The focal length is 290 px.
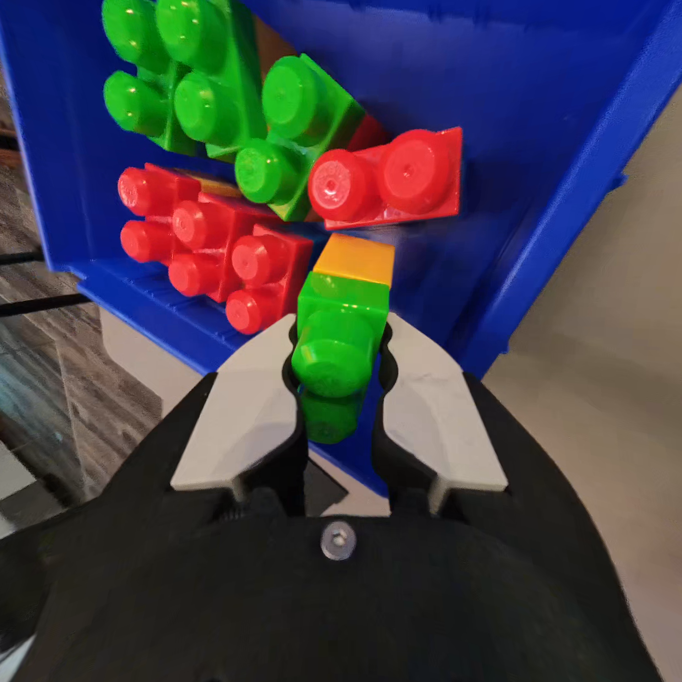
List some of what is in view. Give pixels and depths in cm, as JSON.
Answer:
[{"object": "dark floor", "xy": [44, 369], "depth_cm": 278.7}, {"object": "yellow block", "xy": [354, 258], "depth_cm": 12.1}, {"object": "blue bin", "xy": [553, 111], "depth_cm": 13.7}, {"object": "green two-stud block", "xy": [339, 346], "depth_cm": 8.8}, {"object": "red two-stud block", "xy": [391, 177], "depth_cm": 10.7}]

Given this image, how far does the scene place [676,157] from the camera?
0.13m

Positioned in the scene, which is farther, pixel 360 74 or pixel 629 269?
pixel 360 74

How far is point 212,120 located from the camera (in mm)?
138

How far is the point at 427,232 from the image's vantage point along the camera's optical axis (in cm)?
18.0

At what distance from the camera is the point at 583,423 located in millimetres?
176

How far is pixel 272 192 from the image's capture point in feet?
0.45

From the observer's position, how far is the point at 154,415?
203.2 cm

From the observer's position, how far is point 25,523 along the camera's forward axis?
11.512 feet

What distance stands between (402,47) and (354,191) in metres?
0.11

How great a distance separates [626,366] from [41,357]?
12.921 feet

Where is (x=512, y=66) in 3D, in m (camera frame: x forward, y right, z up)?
(0.138, 0.082, 0.132)

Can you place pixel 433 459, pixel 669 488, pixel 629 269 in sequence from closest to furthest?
pixel 433 459
pixel 629 269
pixel 669 488

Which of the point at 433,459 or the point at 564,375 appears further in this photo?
the point at 564,375

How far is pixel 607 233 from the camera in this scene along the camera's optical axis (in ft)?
0.47

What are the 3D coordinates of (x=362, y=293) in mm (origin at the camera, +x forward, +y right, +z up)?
(104, 8, 17)

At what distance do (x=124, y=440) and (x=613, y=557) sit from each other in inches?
122.16

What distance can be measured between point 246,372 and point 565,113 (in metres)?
0.18
